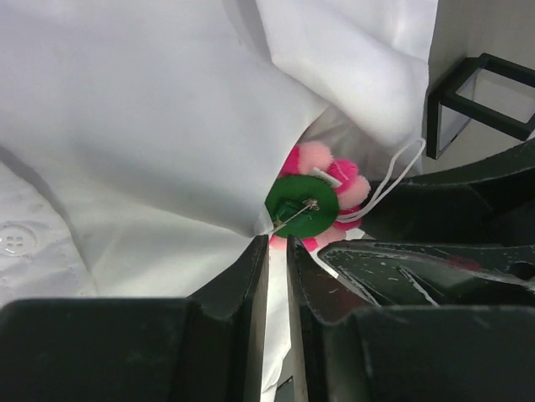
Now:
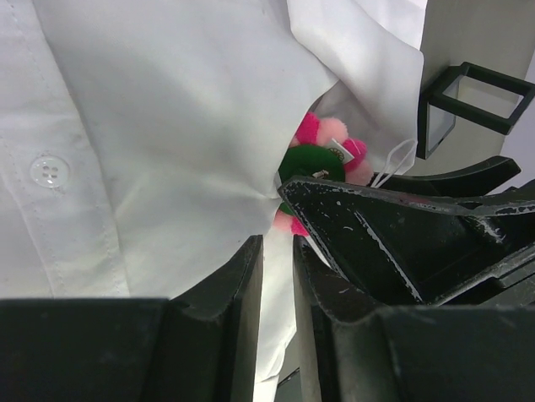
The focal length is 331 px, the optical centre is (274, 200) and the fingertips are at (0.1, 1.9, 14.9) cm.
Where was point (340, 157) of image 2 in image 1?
[328, 183]
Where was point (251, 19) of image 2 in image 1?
[226, 53]
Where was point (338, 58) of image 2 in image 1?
[327, 85]
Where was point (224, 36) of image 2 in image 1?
[193, 81]
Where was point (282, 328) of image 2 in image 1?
[278, 345]
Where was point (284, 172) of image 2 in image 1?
[271, 205]
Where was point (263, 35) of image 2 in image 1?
[239, 72]
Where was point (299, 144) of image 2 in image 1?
[285, 176]
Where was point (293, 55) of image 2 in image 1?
[275, 87]
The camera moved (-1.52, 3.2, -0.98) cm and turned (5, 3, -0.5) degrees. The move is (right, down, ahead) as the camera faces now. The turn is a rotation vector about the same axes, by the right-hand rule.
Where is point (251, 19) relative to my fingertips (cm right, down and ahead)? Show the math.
Match in image 1: (226, 53)
Lens distortion: small
Without the rotation = (226, 53) rotated by (-5, -3, 0.5) degrees = (211, 85)
Disparity in y = 85 - 19 = 66 px
Pixels from centre = 85 - 200 = -115 px
Depth = (focal length * move down - pixels from centre * move ahead) / disparity = (331 * 3.2 - (-115) * (-0.98)) / 66 = (1059.2 - 112.7) / 66 = 946.5 / 66 = 14.3 cm
Right of the camera = (x - centre x) * depth / focal length = (251 - 274) * 14.3 / 331 = -1.0 cm
Down from the camera = (y - centre y) * depth / focal length = (19 - 200) * 14.3 / 331 = -7.8 cm
From the fingertips = (right, down, depth) - fingertips = (-1.0, -7.8, 14.3) - (0.1, 1.9, 14.9) = (-1.1, -9.7, -0.6) cm
Would closing now pinch that exact spot? no
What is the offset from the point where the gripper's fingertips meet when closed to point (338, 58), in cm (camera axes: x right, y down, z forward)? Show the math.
Match in image 1: (327, 85)
Lens distortion: small
Without the rotation = (327, 85) rotated by (-5, -3, 0.5) degrees = (309, 118)
Disparity in y = 118 - 58 = 60 px
Pixels from centre = 118 - 200 = -82 px
Depth = (focal length * move down - pixels from centre * move ahead) / disparity = (331 * 3.2 - (-82) * (-0.98)) / 60 = (1059.2 - 80.36) / 60 = 978.84 / 60 = 16.3 cm
Right of the camera = (x - centre x) * depth / focal length = (338 - 274) * 16.3 / 331 = 3.2 cm
Down from the camera = (y - centre y) * depth / focal length = (58 - 200) * 16.3 / 331 = -7.0 cm
From the fingertips = (right, down, depth) - fingertips = (3.2, -7.0, 16.3) - (0.1, 1.9, 14.9) = (3.1, -8.9, 1.4) cm
Would closing now pinch that exact spot? no
